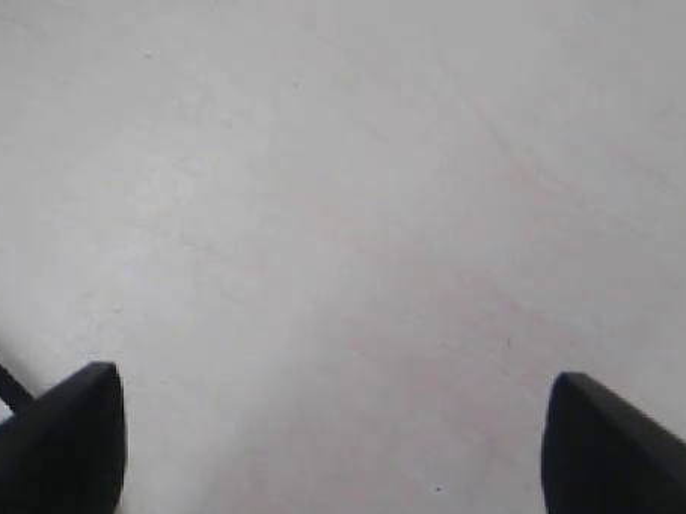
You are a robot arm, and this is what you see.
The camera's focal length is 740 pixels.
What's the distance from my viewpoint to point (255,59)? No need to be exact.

Approx. 0.25 meters

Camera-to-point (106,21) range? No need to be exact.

Approx. 0.24 meters

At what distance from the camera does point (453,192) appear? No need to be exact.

Approx. 0.25 meters

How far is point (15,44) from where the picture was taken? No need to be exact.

Approx. 0.24 meters

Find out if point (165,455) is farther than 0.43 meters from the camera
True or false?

False

